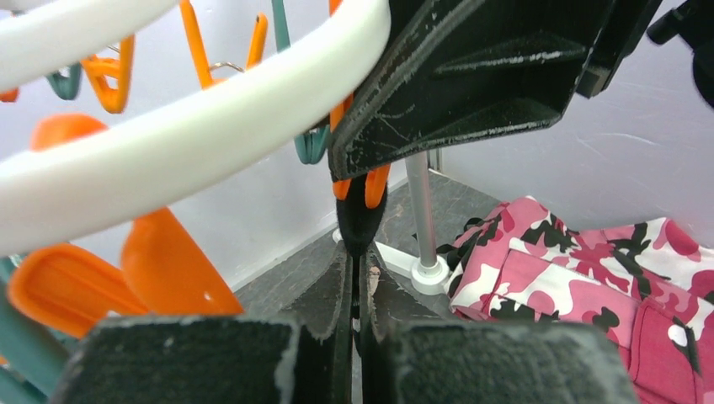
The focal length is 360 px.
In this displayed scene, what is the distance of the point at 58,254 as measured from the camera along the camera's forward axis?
63 millimetres

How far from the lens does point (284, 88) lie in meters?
0.050

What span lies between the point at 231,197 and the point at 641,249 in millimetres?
602

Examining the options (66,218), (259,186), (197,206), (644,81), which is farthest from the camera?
(259,186)

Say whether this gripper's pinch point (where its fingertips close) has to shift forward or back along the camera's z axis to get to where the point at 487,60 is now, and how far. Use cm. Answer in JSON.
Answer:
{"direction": "back", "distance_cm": 5.1}

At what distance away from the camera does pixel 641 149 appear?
483 millimetres

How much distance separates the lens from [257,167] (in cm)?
57.7

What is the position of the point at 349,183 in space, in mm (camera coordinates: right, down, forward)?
(-4, -7, 126)

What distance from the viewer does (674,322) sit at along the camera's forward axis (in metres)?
0.397

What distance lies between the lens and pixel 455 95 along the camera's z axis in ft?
0.345

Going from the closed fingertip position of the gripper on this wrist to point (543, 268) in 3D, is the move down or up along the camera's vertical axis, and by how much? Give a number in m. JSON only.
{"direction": "down", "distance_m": 0.064}

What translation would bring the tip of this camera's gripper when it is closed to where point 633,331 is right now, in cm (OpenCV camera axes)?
(29.3, 11.9, 23.8)

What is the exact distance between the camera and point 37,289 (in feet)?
0.207

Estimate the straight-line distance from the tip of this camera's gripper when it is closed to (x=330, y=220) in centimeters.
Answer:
55.6

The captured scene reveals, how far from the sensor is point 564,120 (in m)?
0.547

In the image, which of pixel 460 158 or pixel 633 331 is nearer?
pixel 633 331

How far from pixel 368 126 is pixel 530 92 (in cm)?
6.5

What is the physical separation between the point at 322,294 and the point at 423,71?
61mm

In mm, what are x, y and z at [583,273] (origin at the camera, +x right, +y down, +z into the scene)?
(272, 87, 444)

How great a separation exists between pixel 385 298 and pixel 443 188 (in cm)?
66.5

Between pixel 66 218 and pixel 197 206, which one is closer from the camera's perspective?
pixel 66 218

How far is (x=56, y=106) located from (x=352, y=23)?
0.487 metres

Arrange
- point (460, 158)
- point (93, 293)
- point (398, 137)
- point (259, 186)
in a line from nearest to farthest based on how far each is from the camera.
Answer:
point (93, 293), point (398, 137), point (259, 186), point (460, 158)

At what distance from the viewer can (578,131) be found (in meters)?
0.538

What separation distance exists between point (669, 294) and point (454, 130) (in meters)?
0.478

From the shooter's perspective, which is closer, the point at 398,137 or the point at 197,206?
the point at 398,137

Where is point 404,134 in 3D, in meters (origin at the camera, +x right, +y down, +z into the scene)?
(0.012, -0.019, 0.103)
